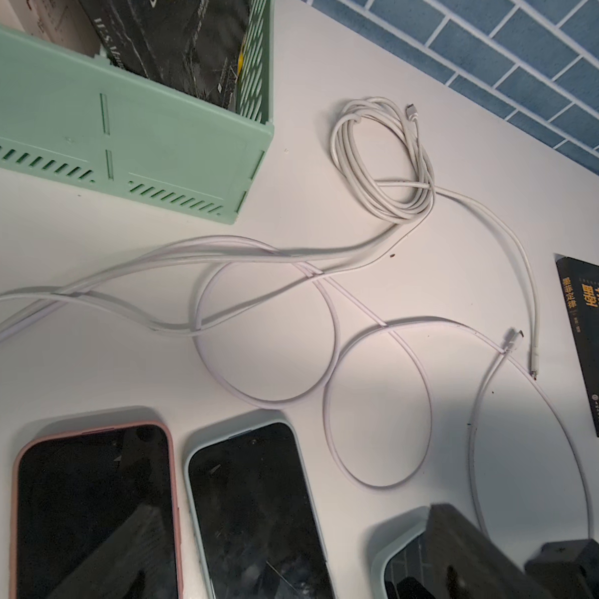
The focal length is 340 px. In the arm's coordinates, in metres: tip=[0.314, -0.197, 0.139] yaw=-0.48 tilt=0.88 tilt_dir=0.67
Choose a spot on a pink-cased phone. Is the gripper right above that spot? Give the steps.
Pink-cased phone: at (96, 514)
Spot straight below the gripper: (210, 462)
Error right in the image ≈ -0.055 m
Error up in the image ≈ -0.020 m
Image right, in the arm's axes = (cos(yaw), sin(yaw)) = (cos(-0.48), sin(-0.48)) = (0.887, -0.462)
Image up, in the arm's axes = (-sin(yaw), cos(yaw)) = (0.462, 0.887)
Move = error right × image right + error up × image up = -0.055 × (0.887, -0.462) + (-0.020) × (0.462, 0.887) = (-0.058, 0.008) m
Goal = tip + move = (0.314, -0.197) + (-0.058, 0.008) = (0.256, -0.189) m
Length of the move = √((-0.058)² + 0.008²) = 0.059 m
Lined up (within 0.02 m)? 0.059 ≥ 0.02, so no
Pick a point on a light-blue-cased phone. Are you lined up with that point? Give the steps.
Light-blue-cased phone: at (257, 507)
Spot straight below the gripper: (210, 462)
Error right in the image ≈ 0.029 m
Error up in the image ≈ -0.024 m
Image right, in the arm's axes = (cos(yaw), sin(yaw)) = (cos(-0.48), sin(-0.48)) = (0.887, -0.462)
Image up, in the arm's axes = (-sin(yaw), cos(yaw)) = (0.462, 0.887)
Move = error right × image right + error up × image up = 0.029 × (0.887, -0.462) + (-0.024) × (0.462, 0.887) = (0.015, -0.035) m
Goal = tip + move = (0.314, -0.197) + (0.015, -0.035) = (0.329, -0.232) m
Length of the move = √(0.015² + (-0.035)²) = 0.038 m
Lined up (within 0.02 m)? 0.038 ≥ 0.02, so no
